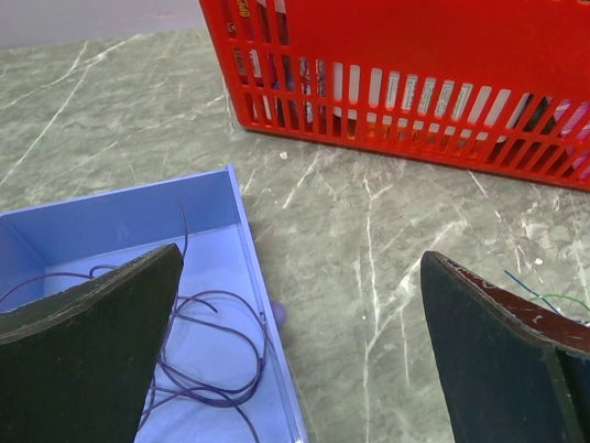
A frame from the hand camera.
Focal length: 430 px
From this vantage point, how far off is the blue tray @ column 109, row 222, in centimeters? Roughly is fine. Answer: 34 cm.
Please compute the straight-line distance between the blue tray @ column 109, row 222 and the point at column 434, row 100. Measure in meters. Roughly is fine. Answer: 0.28 m.
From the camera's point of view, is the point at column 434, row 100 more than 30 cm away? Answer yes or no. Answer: Yes.
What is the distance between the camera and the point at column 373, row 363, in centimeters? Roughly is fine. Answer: 32 cm.
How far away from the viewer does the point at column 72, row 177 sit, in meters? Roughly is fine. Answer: 0.43 m.
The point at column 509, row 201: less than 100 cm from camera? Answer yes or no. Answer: Yes.
